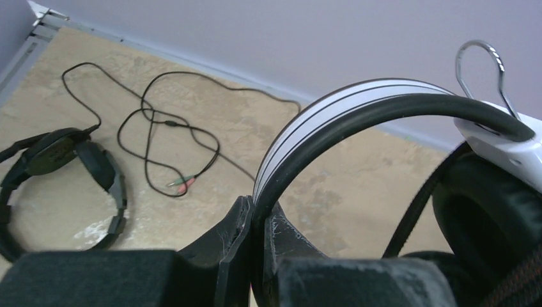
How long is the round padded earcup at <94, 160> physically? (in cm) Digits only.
7.2

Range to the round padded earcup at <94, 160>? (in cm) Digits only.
38.0

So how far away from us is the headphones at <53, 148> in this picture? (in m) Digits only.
0.374

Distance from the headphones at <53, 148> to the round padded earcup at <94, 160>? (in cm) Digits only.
5.7

